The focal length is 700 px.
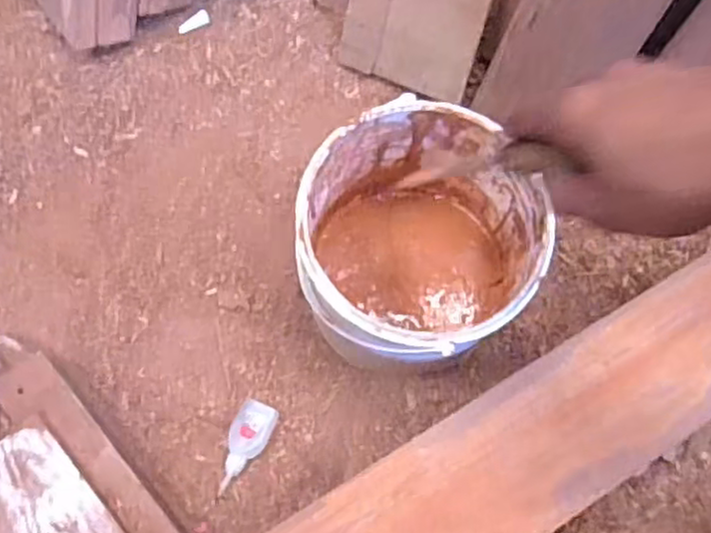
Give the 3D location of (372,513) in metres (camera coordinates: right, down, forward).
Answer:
(0.012, 0.172, 0.484)

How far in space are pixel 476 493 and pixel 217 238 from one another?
1.125ft

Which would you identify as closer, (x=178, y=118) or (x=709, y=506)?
(x=709, y=506)

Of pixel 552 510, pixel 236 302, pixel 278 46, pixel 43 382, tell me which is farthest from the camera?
pixel 278 46

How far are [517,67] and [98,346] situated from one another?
18.08 inches

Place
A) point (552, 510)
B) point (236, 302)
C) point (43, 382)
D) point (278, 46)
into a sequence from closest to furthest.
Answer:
point (552, 510) < point (43, 382) < point (236, 302) < point (278, 46)

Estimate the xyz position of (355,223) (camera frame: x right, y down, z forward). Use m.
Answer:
(0.000, -0.041, 0.650)

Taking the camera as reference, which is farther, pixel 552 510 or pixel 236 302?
pixel 236 302

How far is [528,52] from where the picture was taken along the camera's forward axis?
1.999 ft

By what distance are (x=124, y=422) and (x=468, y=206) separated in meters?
0.37

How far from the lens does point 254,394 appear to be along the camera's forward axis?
2.070ft

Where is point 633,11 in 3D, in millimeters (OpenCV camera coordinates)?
(219, -201, 547)

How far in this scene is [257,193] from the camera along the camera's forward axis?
27.31 inches

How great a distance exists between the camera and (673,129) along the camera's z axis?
0.27 metres

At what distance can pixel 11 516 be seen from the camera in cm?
55.5

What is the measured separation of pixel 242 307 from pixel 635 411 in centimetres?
35.1

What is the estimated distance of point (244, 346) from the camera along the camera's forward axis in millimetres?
644

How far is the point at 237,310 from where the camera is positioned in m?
0.65

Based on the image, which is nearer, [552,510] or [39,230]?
[552,510]

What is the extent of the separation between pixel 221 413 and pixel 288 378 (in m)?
0.07

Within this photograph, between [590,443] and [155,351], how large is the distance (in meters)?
0.39

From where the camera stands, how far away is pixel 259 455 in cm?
60.6

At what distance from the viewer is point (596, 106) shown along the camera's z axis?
11.62 inches
